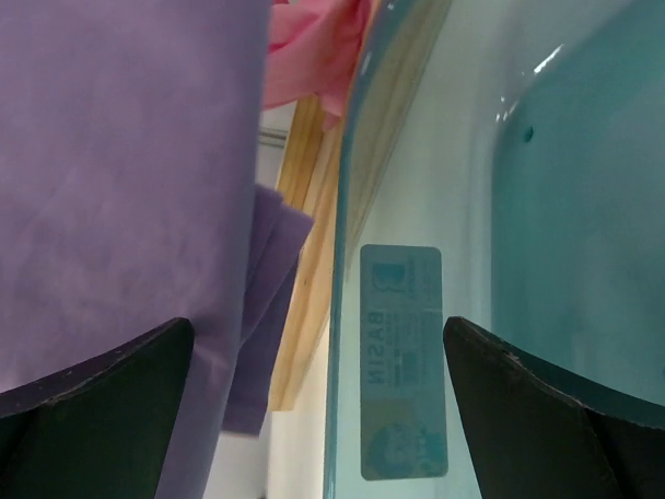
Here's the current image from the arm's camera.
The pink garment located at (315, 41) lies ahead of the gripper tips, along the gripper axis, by 29.7 centimeters.
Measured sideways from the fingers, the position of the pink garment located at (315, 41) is 0.7 centimeters to the left.
